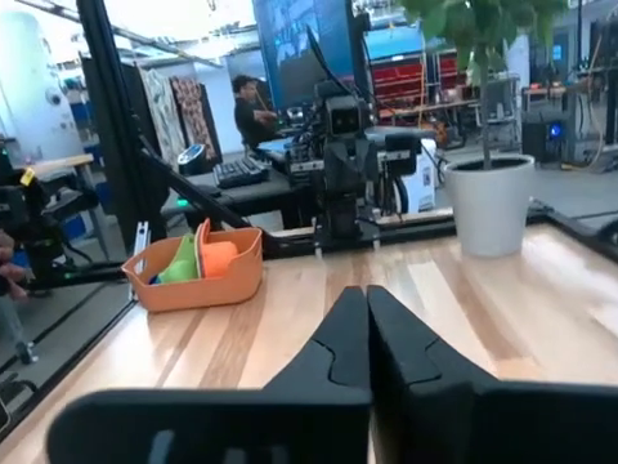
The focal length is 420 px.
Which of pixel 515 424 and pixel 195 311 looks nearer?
pixel 515 424

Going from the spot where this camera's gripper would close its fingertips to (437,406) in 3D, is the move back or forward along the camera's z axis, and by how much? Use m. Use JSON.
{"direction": "back", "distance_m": 0.055}

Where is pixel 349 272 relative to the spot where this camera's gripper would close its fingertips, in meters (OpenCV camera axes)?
(0.052, 0.047, 0.572)

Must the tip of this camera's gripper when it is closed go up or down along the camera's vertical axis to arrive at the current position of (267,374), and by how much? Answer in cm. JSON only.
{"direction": "down", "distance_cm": 13.6}

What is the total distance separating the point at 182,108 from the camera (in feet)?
18.95

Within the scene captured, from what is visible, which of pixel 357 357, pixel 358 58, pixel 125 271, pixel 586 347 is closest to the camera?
pixel 357 357

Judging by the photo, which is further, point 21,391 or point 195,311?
point 195,311

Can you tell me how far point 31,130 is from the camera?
149.09 inches

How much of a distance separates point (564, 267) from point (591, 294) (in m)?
0.08

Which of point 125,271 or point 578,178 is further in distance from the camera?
point 578,178

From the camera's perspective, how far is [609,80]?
14.179 feet

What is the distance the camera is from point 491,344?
439 millimetres

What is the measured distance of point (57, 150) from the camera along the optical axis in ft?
13.01

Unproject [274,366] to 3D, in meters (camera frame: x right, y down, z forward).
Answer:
(-0.038, 0.150, 0.470)

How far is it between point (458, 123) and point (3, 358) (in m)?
5.29

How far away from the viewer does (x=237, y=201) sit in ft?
3.60

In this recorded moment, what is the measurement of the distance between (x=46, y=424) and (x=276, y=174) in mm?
934

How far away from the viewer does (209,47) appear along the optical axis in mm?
5425

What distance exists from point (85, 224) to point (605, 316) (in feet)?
12.16

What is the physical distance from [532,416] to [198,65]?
6.09m

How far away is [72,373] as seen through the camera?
521 mm

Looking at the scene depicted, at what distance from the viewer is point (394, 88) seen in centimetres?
534.9

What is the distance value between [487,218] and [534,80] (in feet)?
18.00

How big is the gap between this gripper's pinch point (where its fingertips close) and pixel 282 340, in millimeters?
427

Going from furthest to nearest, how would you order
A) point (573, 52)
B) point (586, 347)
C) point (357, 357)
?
point (573, 52)
point (586, 347)
point (357, 357)

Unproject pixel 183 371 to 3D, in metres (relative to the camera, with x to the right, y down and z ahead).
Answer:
(-0.145, 0.161, 0.487)

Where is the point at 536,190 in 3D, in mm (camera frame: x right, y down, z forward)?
(2120, -390, 3856)
